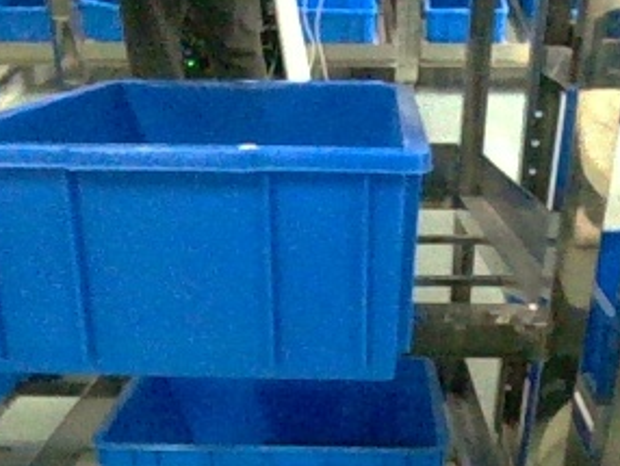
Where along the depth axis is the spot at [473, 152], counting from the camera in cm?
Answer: ~135.7 cm
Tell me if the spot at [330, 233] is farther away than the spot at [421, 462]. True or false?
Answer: false
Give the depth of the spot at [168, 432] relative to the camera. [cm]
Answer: ~122.2 cm
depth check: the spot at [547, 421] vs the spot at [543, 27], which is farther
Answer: the spot at [543, 27]
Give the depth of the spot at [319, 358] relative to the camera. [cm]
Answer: ~63.2 cm
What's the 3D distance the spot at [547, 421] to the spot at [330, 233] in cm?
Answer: ~34.6 cm
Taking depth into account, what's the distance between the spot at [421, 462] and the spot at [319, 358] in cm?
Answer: ~40.9 cm
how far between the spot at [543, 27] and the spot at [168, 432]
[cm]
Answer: ~76.8 cm
